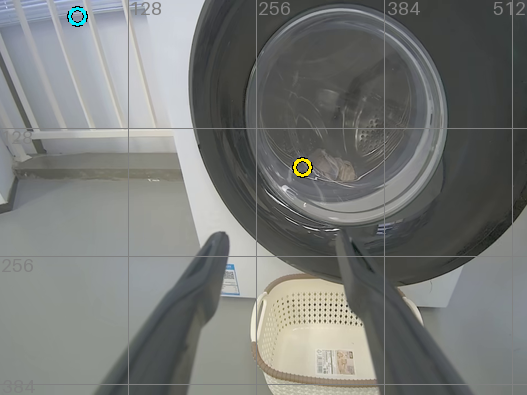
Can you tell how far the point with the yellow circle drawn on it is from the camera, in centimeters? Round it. 49 centimetres
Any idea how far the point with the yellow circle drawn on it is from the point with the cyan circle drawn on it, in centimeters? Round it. 117 centimetres
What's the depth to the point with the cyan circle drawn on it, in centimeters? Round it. 105 centimetres
